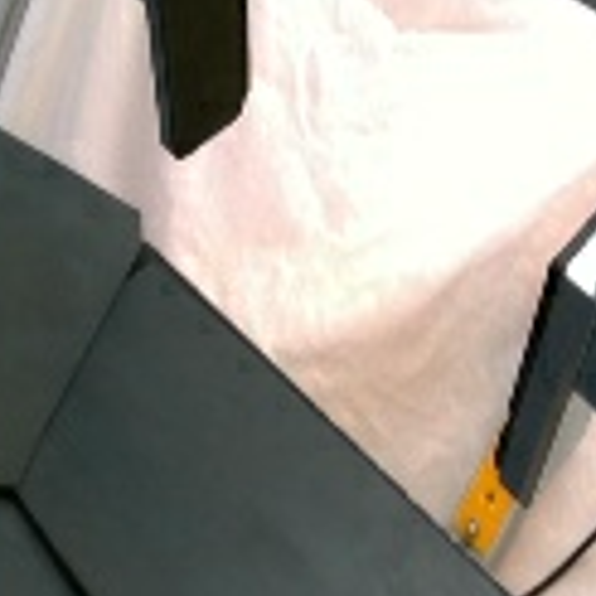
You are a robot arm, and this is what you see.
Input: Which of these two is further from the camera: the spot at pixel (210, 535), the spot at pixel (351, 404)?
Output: The spot at pixel (351, 404).
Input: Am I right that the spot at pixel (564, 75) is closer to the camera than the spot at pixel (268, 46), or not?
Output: Yes.
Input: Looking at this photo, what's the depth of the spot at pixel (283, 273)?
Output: 28 inches.
